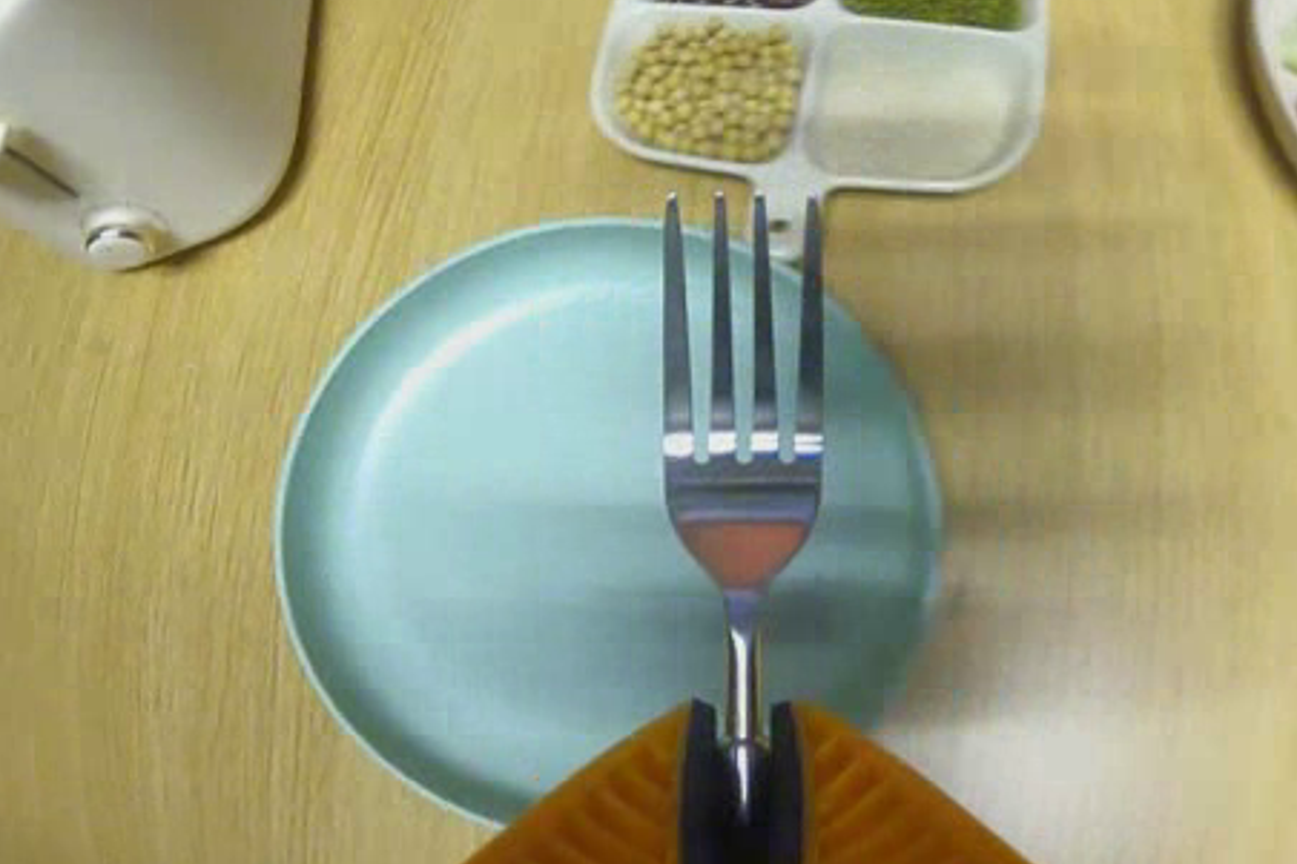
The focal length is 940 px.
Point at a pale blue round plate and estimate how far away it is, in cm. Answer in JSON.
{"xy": [500, 604], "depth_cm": 28.6}
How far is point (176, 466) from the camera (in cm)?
32.5
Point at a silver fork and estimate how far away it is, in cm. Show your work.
Position in the image: (741, 475)
Opposite edges: (667, 506), (816, 506)
Size in pixels = 816 - 667 = 149 px
Actual size ≈ 2.5 cm
Distance from the camera = focal length × actual size / size in pixels = 940 × 2.5 / 149 = 15.8 cm
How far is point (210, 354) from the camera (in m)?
0.341
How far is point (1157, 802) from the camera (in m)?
0.246
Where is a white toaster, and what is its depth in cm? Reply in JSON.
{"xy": [78, 58], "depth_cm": 23.1}
